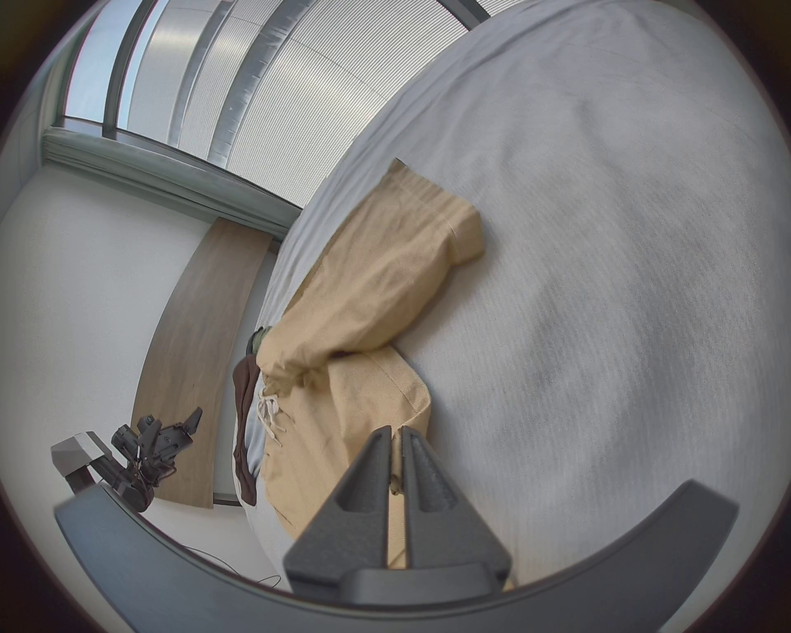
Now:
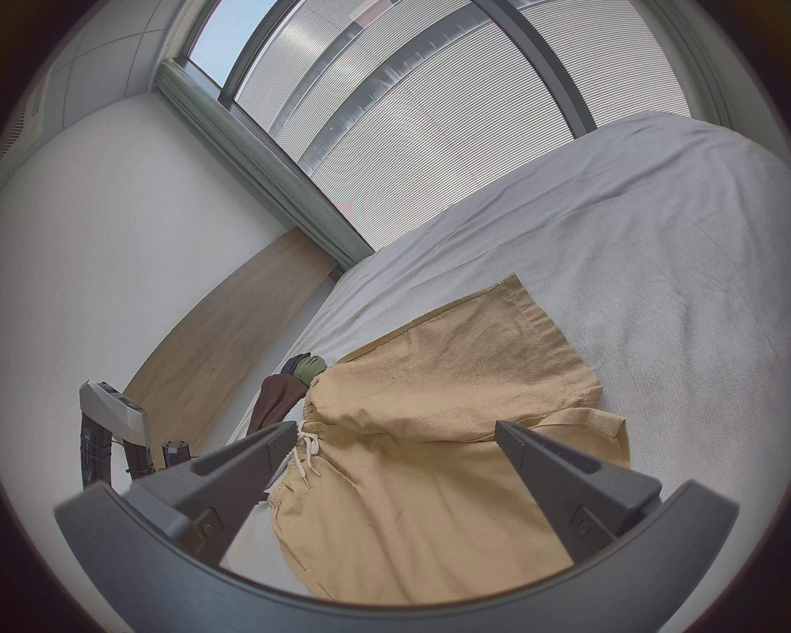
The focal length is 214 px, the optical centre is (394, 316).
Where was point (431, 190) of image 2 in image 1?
[337, 127]
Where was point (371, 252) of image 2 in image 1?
[299, 211]
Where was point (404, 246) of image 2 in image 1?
[323, 191]
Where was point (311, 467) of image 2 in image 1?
[277, 426]
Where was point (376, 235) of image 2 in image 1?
[303, 193]
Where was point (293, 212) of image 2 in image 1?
[210, 204]
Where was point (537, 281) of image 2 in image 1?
[420, 156]
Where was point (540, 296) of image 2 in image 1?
[422, 166]
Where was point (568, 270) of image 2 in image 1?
[447, 130]
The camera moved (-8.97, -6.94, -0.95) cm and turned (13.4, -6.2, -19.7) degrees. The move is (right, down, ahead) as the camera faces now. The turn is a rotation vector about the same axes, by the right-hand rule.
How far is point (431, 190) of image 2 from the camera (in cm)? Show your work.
Same point in image 1: (337, 127)
Lens distortion: too large to triangulate
Depth: about 104.8 cm
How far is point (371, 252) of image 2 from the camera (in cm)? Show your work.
Same point in image 1: (299, 211)
Lens distortion: too large to triangulate
Depth: about 133.7 cm
